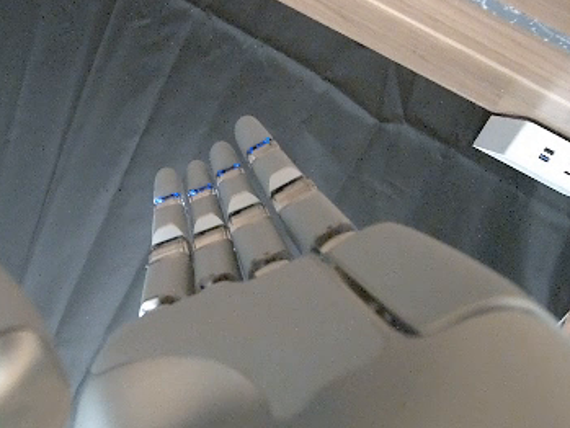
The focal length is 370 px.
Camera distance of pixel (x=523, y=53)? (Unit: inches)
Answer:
12.1 inches.
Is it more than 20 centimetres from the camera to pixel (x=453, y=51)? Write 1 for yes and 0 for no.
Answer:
1
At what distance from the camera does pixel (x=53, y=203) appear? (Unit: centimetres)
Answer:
52.8 centimetres.
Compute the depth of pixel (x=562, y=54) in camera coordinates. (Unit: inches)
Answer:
11.2 inches.
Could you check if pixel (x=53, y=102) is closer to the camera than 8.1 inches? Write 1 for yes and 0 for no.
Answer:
0
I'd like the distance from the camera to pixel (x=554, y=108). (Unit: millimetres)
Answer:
414 millimetres.
